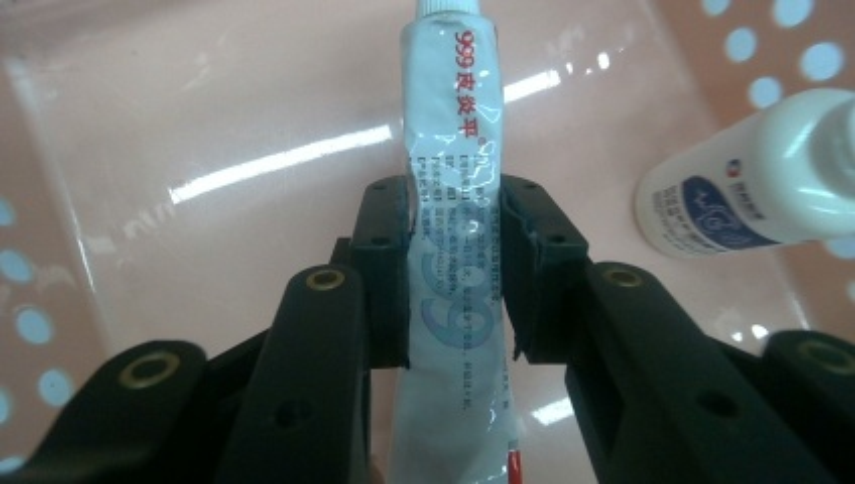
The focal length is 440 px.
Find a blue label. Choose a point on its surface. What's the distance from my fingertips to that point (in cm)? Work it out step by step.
Where the fingertips would meet: at (447, 223), depth ≈ 10.8 cm
Blue label: at (722, 214), depth ≈ 10.0 cm
Forward = object depth - fingertip depth = 10.0 - 10.8 = -0.8 cm
Right of the fingertips ≈ 6.3 cm
Down from the fingertips ≈ -0.2 cm
Total distance = √(forward² + right² + down²) = √((-0.8)² + 6.3² + (-0.2)²) = 6.4 cm
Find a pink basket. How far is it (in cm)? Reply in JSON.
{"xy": [204, 122], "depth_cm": 13.1}
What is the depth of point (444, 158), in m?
0.093
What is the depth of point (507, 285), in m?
0.095
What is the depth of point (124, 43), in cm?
13.2
